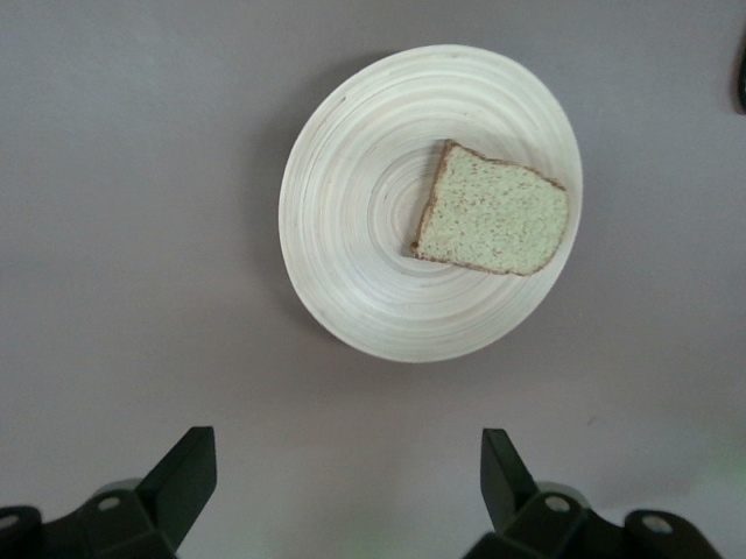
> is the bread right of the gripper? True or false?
true
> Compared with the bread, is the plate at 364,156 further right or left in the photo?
left
